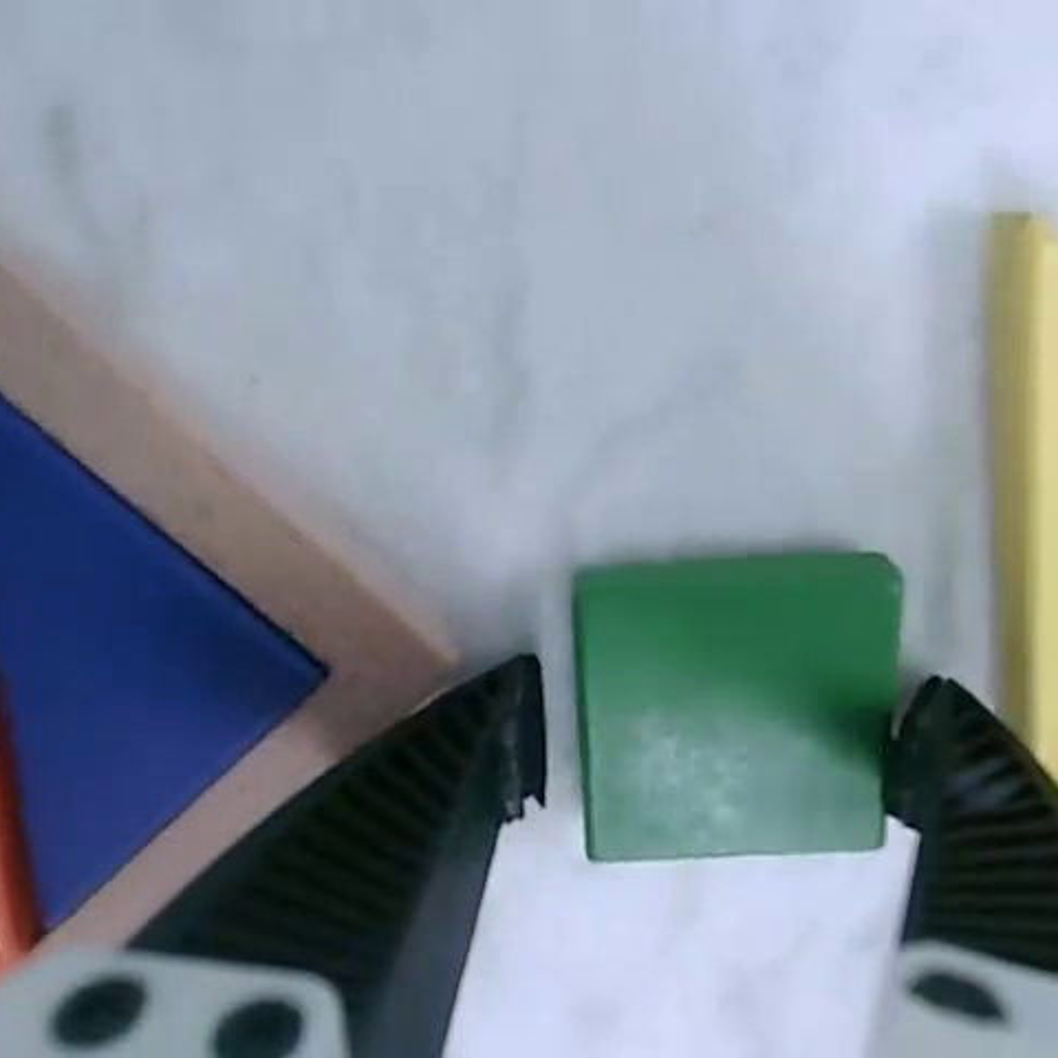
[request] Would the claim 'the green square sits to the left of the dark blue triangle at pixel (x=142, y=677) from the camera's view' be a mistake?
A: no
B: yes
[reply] B: yes
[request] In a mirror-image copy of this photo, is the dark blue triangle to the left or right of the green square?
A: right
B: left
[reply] A: right
